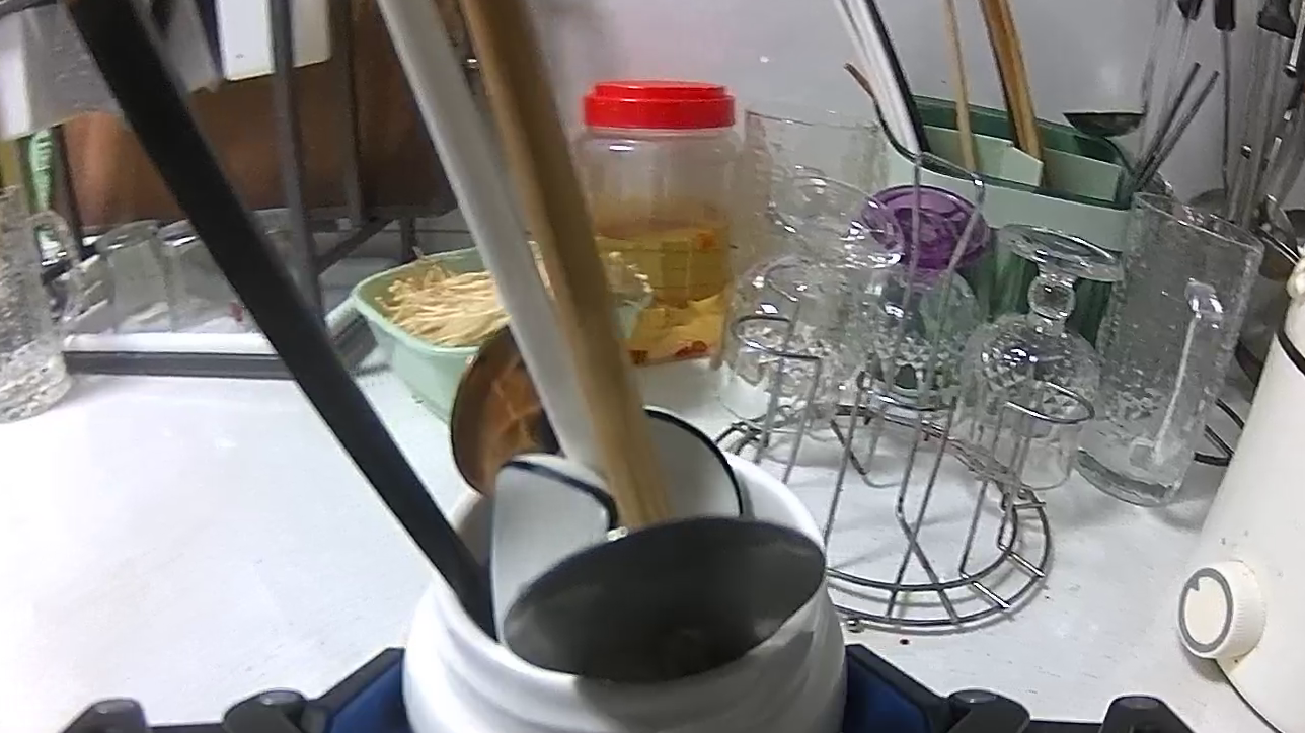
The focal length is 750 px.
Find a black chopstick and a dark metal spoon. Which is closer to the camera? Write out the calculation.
Black chopstick: pixel (110, 23), depth: about 4.1 cm
Dark metal spoon: pixel (673, 599), depth: about 8.4 cm
Compare the depths: 4.1 < 8.4
Closer to the camera: black chopstick
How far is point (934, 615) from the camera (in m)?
0.279
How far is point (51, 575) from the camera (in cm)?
28.5
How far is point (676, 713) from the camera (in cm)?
9.1
